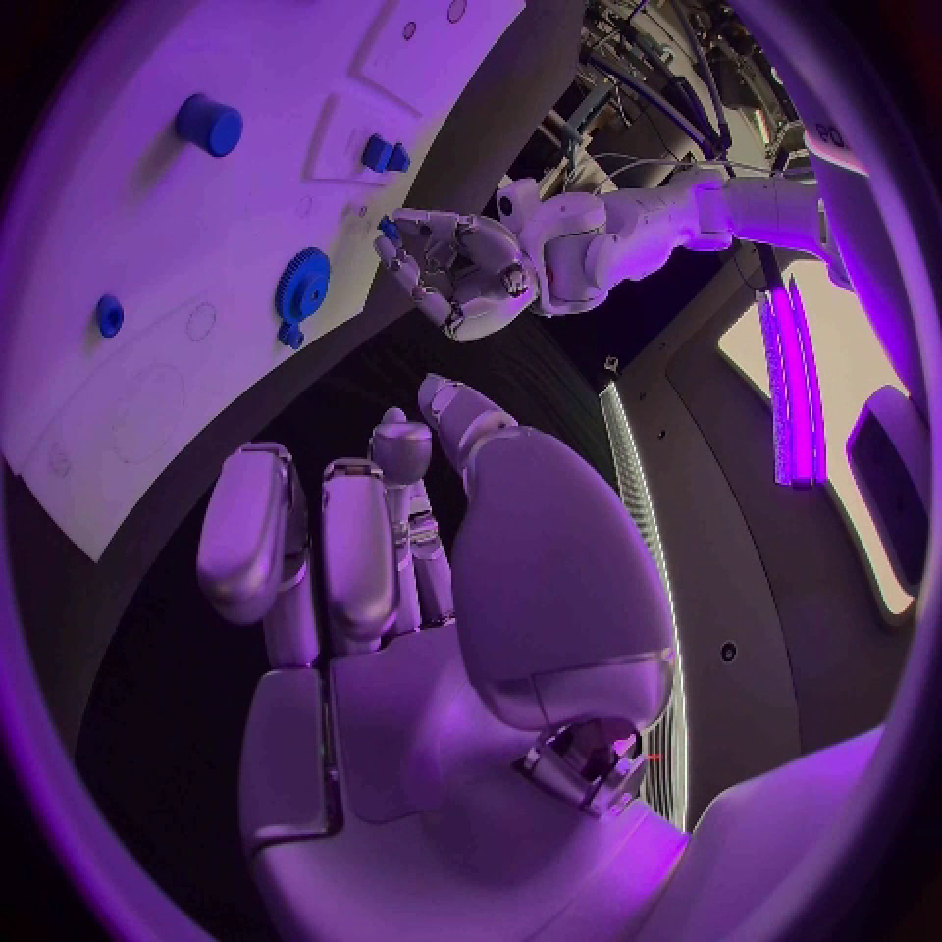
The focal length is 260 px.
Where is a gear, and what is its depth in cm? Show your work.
Position in the image: (299, 285)
Endpoints: (286, 320), (321, 251)
Apparent size = √((321 - 286)² + (320 - 251)²) = 77 px
Physical size ≈ 5.7 cm
Depth = focal length × physical size / apparent size = 260 × 5.7 / 77 = 19.2 cm
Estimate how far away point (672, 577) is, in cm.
132.5
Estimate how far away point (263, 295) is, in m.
0.158
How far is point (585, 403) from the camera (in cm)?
227.1
